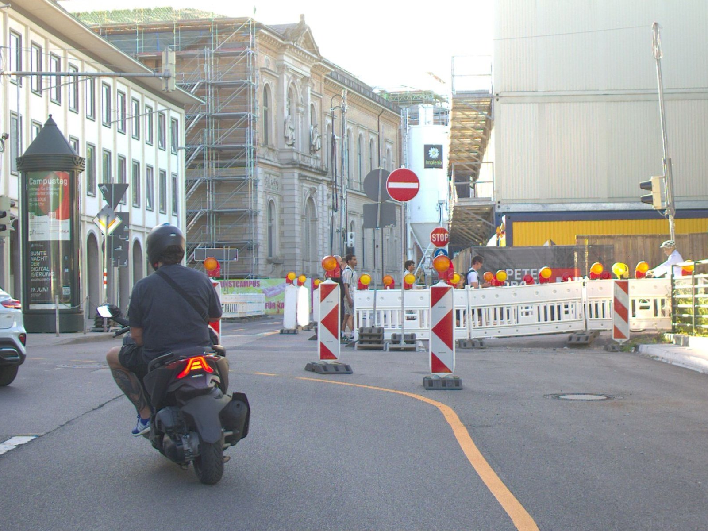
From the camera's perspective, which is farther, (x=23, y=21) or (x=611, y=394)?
(x=23, y=21)

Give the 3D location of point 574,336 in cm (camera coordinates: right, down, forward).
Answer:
(413, 132, 2847)

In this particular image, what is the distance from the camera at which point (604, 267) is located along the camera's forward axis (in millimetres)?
32067

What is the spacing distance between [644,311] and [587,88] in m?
13.2

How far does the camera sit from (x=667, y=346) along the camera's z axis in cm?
2509

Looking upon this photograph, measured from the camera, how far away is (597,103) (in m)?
39.6

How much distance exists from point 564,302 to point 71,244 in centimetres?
1478

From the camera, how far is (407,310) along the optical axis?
28075mm

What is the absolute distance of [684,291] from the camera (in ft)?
90.1

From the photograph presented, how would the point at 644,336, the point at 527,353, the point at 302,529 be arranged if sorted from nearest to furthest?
the point at 302,529 → the point at 527,353 → the point at 644,336

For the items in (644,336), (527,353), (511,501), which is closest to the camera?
(511,501)

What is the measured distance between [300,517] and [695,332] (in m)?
18.9

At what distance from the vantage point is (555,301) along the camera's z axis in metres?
27.9

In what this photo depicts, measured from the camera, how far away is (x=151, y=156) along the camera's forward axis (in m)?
72.1

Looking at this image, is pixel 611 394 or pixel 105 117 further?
pixel 105 117

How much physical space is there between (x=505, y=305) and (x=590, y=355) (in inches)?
129

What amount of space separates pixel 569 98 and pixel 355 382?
2275 centimetres

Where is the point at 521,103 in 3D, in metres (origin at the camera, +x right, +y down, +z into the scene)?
(4.39, -4.23, 39.77)

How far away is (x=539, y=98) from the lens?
130 ft

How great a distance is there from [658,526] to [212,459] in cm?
281

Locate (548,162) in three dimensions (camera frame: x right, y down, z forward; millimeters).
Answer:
(5088, -2681, 39674)

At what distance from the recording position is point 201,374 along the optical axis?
371 inches

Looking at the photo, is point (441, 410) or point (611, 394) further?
point (611, 394)
